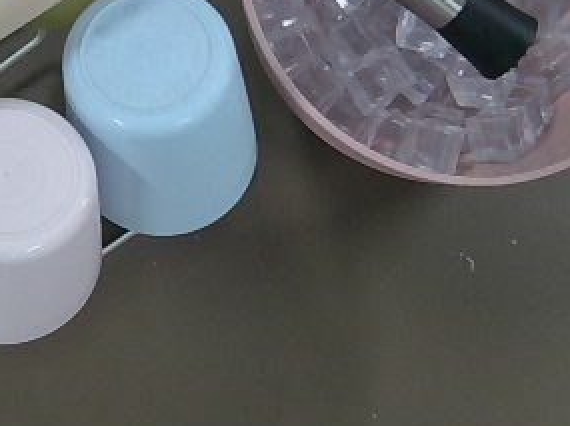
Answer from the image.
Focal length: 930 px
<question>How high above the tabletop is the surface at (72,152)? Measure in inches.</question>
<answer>roughly 6.1 in</answer>
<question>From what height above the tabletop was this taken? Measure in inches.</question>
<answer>roughly 17.9 in</answer>
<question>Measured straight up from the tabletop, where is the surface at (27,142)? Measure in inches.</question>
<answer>roughly 6.2 in</answer>
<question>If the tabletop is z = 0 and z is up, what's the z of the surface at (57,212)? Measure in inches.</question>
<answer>roughly 6.3 in</answer>
